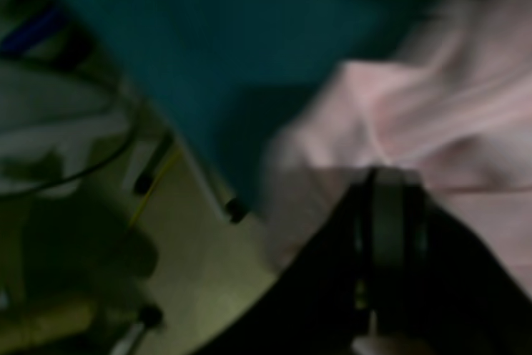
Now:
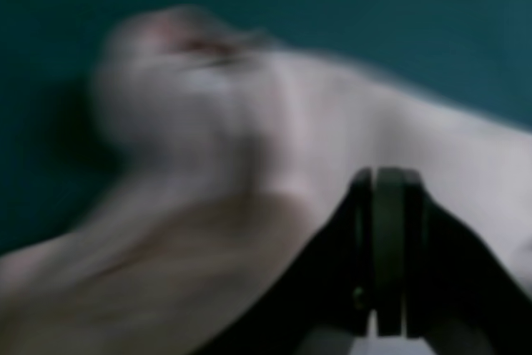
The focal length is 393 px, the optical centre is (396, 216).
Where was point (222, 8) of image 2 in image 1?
out of view
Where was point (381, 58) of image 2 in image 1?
out of view
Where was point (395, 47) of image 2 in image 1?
out of view
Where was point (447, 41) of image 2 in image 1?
out of view
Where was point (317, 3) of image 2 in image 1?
out of view
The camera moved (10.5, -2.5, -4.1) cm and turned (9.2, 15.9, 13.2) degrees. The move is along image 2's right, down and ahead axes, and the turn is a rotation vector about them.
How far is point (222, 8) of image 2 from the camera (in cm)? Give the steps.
Match in image 1: out of view, so can't triangulate
Depth by eye: about 23.5 cm
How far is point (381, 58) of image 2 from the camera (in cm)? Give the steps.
Match in image 1: out of view, so can't triangulate
Depth by eye: about 22.0 cm
